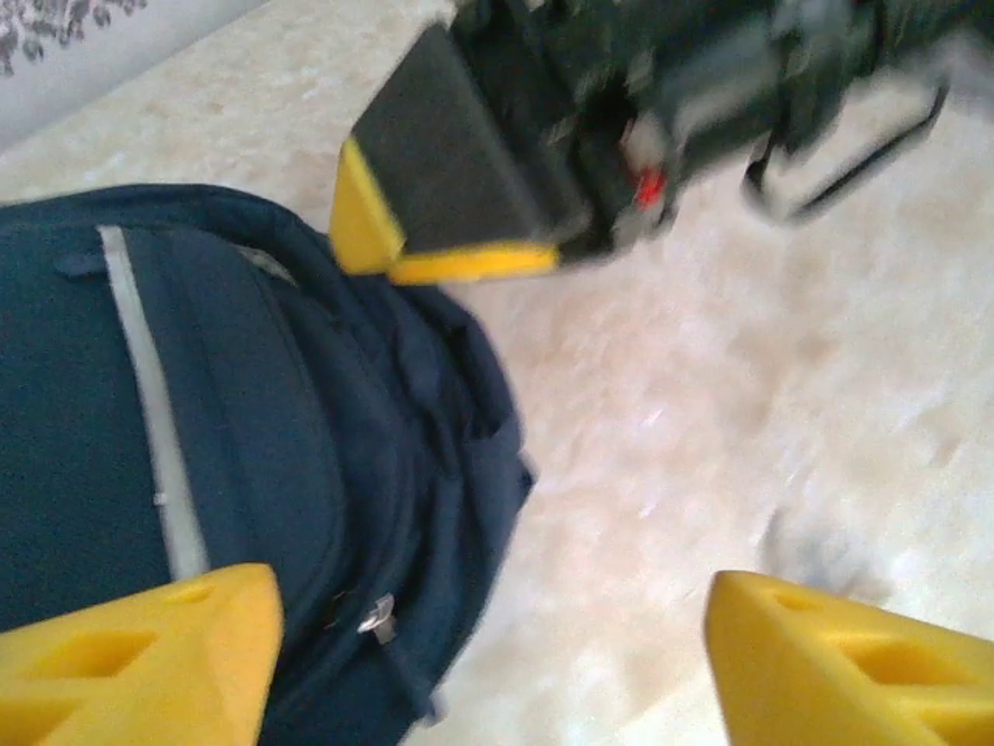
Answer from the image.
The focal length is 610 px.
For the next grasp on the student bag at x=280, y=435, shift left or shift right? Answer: Left
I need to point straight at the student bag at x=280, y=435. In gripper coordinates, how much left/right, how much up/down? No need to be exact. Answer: Left by 7 cm; down by 4 cm
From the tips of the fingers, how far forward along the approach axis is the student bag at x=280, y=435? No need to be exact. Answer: About 11 cm
